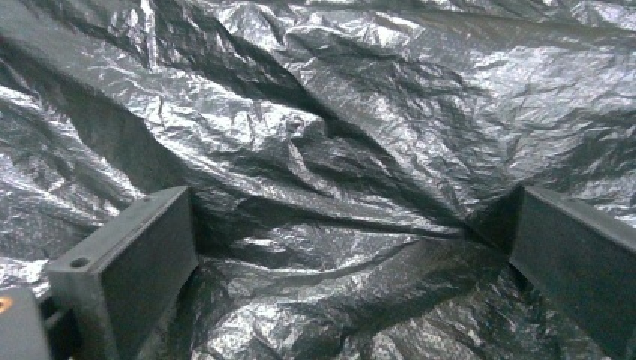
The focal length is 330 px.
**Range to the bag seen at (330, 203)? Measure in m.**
about 0.106 metres

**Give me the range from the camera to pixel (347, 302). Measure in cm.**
about 9.8 centimetres

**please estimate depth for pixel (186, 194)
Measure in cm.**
about 8.6 centimetres

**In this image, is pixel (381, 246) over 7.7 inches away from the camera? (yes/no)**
no

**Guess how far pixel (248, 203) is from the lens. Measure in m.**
about 0.103 metres

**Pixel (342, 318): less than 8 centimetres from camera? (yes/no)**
no

